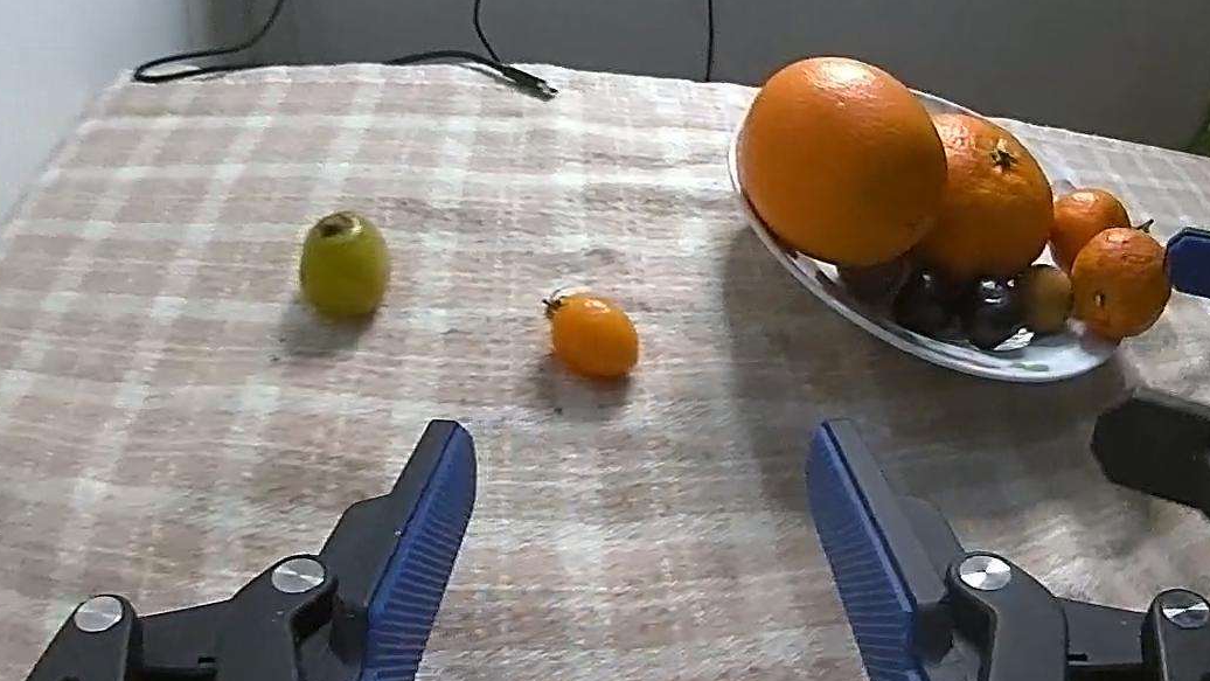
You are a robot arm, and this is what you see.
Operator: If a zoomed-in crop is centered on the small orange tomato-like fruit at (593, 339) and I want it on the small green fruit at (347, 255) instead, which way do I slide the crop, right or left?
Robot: left
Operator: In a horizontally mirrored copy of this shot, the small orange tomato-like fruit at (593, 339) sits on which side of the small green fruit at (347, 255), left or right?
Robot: left
